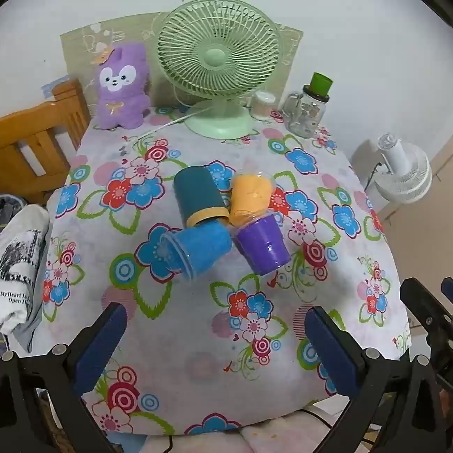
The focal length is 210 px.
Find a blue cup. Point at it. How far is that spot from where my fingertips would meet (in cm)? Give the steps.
Where the fingertips would meet: pixel (213, 298), depth ~ 13.1 cm
Blue cup: pixel (190, 250), depth ~ 26.1 cm
Forward = object depth - fingertip depth = 26.1 - 13.1 = 13.0 cm
Right of the fingertips ~ -2.9 cm
Down from the fingertips ~ -2.5 cm
Total distance = sqrt(forward**2 + right**2 + down**2) = sqrt(13.0**2 + (-2.9)**2 + (-2.5)**2) = 13.6 cm
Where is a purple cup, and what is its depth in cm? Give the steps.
Pixel: (259, 238)
Edges: (251, 220), (273, 270)
Span in the image = sqrt((273 - 251)**2 + (270 - 220)**2) = 55 px
Actual span ~ 7.5 cm
Distance from the camera = focal length * actual span / span in the image = 210 * 7.5 / 55 = 28.6 cm
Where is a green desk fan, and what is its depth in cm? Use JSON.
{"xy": [216, 62], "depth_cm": 25.0}
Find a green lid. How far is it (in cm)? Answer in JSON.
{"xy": [321, 84], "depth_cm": 35.7}
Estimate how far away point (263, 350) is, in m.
0.28
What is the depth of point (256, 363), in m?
0.27
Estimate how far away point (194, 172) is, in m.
0.33
